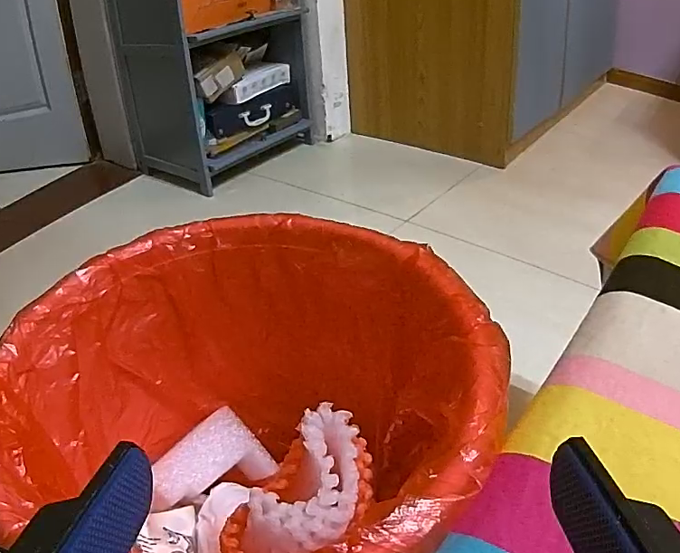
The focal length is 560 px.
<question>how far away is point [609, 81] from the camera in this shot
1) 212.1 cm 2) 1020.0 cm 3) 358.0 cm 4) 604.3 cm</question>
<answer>1)</answer>
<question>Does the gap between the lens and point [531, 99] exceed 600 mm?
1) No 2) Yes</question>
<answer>2)</answer>
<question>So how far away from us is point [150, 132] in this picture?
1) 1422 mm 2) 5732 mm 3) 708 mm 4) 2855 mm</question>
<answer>1)</answer>
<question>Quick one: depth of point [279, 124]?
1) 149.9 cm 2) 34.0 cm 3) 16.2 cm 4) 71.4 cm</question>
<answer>1)</answer>
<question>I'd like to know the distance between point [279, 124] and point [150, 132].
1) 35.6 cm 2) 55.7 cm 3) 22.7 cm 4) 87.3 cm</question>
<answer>1)</answer>
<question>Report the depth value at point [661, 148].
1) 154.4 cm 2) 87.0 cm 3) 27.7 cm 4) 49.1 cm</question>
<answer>1)</answer>
